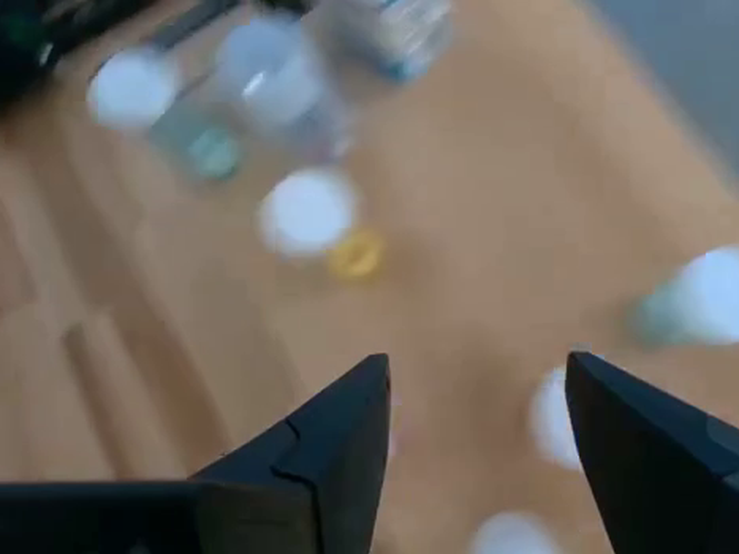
what's the side-to-side gap from the fingers to the white cap near (136, 81) Left by 117 mm
vertical offset of the white cap near (136, 81) from the tool axis in the end effector's frame? Up by 61 mm
How much more forward travel do the fingers need to be level with the white cap near (136, 81)? About 97 mm
